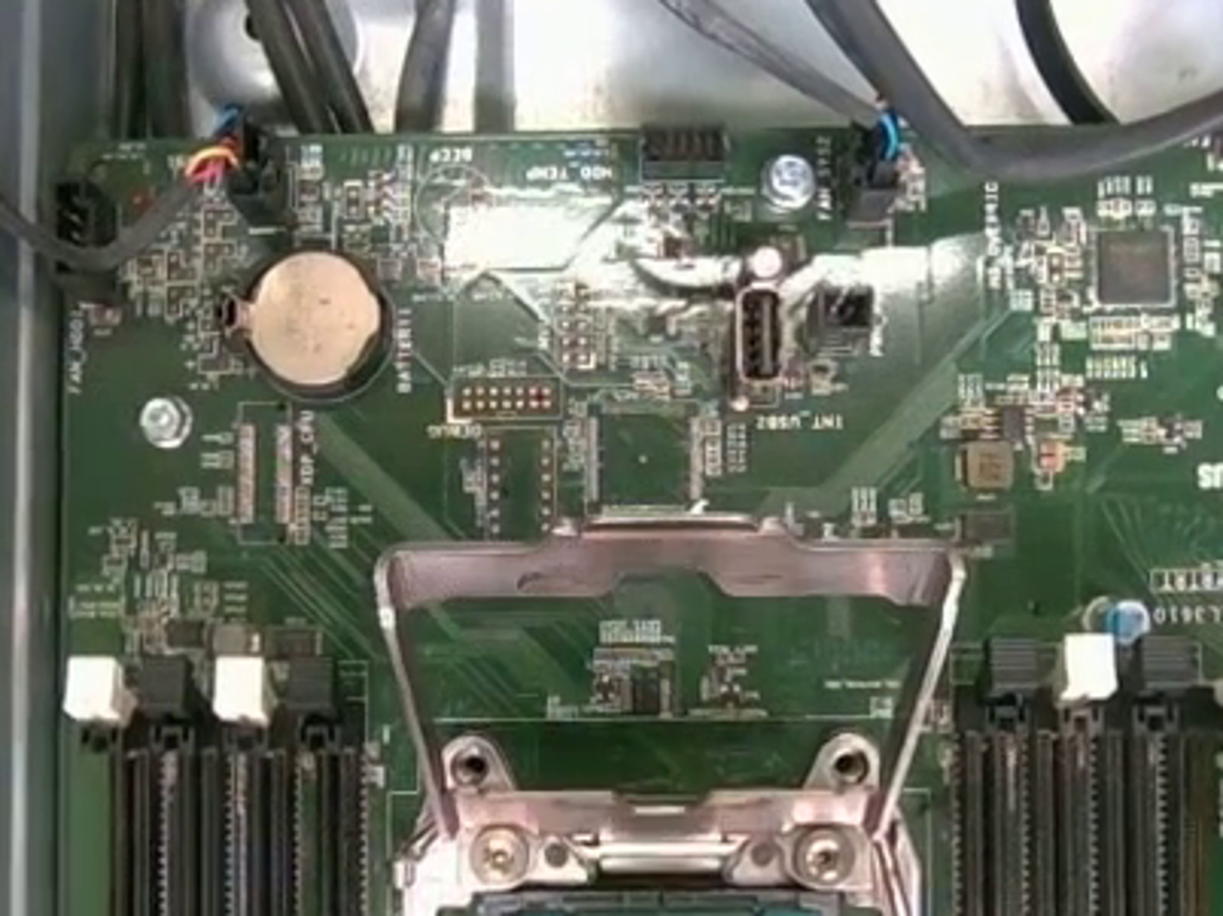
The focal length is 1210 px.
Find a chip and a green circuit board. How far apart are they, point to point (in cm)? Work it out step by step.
Chip: at (1136, 260), depth: about 18.0 cm
Green circuit board: at (1197, 397), depth: about 17.9 cm
Gap in the image plane: about 2.2 cm
Depth gap = 18.0 - 17.9 = 0.1 cm
Straight-line distance = sqrt(gap in the image plane^2 + depth gap^2) = sqrt(2.2^2 + 0.1^2) = 2.2 cm
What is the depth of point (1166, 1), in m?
0.20
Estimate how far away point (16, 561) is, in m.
0.17
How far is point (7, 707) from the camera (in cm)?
17.2
